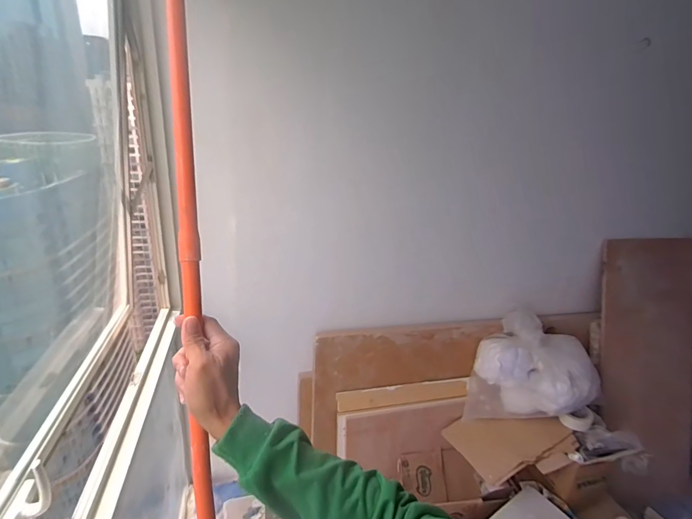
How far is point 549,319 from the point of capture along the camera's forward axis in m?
1.737

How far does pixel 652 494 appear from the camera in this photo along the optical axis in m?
1.718

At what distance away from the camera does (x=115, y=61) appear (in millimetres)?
997

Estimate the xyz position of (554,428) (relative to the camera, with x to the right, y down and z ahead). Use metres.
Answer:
(0.826, 0.670, 1.437)

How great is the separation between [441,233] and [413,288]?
26.9 centimetres

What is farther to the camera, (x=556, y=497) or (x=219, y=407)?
(x=556, y=497)

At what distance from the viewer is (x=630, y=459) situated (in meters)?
1.405

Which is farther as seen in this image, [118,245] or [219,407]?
[118,245]

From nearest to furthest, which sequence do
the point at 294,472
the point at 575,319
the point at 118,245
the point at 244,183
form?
1. the point at 294,472
2. the point at 118,245
3. the point at 244,183
4. the point at 575,319

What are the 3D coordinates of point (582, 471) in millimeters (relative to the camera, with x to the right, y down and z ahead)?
(877, 784, 1346)

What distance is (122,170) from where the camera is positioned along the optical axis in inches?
42.71

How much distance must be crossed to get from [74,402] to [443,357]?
128.1 centimetres

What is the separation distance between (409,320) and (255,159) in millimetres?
943

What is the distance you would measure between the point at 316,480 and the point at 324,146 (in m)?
1.214

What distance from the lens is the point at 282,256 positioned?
4.804 feet

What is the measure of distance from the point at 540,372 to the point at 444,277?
0.534 meters

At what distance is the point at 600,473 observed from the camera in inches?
53.23

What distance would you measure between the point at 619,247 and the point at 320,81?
1.495 metres

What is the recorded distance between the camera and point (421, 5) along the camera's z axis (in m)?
1.197

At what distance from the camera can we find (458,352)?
1592mm

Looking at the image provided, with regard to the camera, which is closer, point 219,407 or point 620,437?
point 219,407

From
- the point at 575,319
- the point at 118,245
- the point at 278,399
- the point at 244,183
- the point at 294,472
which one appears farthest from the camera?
the point at 575,319

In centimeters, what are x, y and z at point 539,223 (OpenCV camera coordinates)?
(88.8, -16.3, 166.3)
